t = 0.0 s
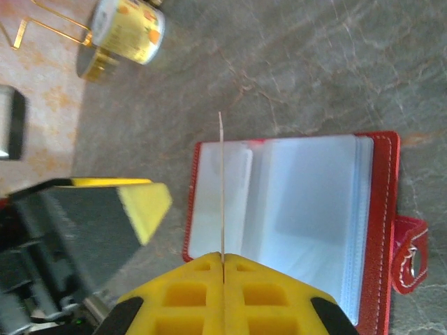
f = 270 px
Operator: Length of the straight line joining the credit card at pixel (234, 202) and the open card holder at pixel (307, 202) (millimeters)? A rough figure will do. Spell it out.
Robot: Fifty-seven millimetres
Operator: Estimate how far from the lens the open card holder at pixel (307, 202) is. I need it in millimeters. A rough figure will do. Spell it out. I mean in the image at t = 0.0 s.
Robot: One hundred fifty-seven millimetres
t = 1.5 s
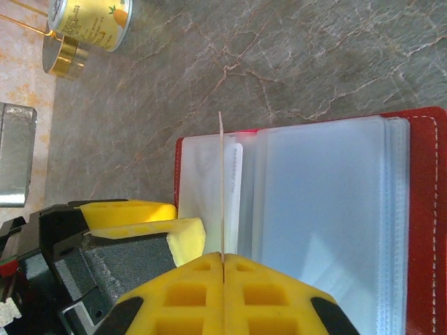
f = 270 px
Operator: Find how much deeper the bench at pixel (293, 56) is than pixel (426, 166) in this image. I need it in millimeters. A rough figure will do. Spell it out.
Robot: Fifty-one millimetres
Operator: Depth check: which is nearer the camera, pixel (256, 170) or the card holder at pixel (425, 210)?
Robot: The card holder at pixel (425, 210)
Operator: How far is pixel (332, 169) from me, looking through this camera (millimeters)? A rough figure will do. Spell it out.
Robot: One hundred sixteen millimetres
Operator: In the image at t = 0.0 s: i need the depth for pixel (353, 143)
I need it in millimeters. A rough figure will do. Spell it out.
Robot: One hundred forty-four millimetres
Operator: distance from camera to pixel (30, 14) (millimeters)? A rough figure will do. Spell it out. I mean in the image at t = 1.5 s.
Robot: Five hundred thirty-eight millimetres
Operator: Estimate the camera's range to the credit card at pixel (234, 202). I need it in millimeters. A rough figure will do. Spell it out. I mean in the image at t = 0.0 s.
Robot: One hundred ninety-seven millimetres
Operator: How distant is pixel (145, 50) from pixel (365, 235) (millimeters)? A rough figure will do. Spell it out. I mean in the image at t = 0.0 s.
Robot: Three hundred twenty-five millimetres
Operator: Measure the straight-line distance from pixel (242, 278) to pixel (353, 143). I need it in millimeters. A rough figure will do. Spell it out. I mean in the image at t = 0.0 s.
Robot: One hundred four millimetres
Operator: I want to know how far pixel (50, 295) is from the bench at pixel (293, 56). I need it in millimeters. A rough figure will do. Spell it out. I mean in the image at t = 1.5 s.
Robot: One hundred sixty-three millimetres
